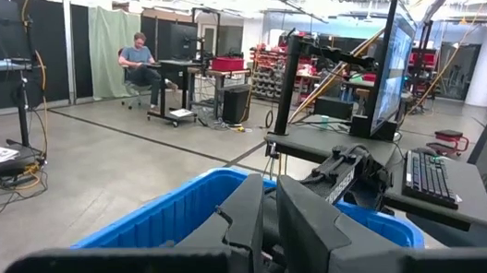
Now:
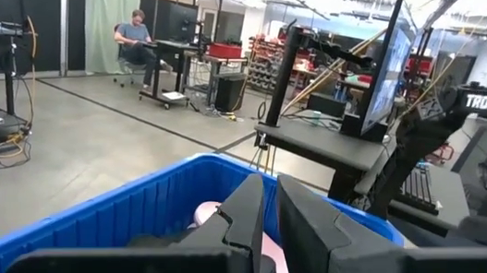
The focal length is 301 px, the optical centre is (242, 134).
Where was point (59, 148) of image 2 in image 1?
[74, 174]
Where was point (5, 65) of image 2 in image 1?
[17, 99]
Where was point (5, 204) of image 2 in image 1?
[27, 234]
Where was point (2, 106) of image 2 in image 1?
[17, 139]
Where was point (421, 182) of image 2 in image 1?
[437, 176]
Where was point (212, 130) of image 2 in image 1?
[222, 143]
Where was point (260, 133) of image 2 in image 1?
[269, 142]
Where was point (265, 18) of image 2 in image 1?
[264, 28]
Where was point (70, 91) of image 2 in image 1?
[81, 118]
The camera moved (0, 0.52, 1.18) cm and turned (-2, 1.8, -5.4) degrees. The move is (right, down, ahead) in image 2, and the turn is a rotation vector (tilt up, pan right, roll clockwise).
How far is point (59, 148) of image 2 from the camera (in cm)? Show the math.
In image 1: (74, 174)
Lens distortion: small
Corrected for the turn = (74, 174) rotated by (2, -1.8, 5.4) degrees = (59, 147)
Parallax in y = 147 - 148 = -1 px, too small to triangulate
Estimated depth ≈ 275.4 cm
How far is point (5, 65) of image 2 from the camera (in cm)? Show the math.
In image 1: (17, 99)
Lens distortion: small
Corrected for the turn = (17, 99) rotated by (2, -1.8, 5.4) degrees = (5, 65)
Parallax in x = 5 - 5 = 0 px, too small to triangulate
Estimated depth ≈ 254.0 cm
